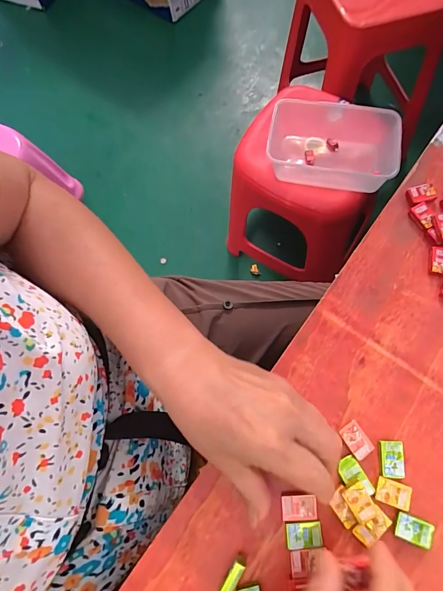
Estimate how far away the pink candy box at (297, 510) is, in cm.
25.5
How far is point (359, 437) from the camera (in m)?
0.266
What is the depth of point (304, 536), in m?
0.247
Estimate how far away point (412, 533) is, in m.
0.247
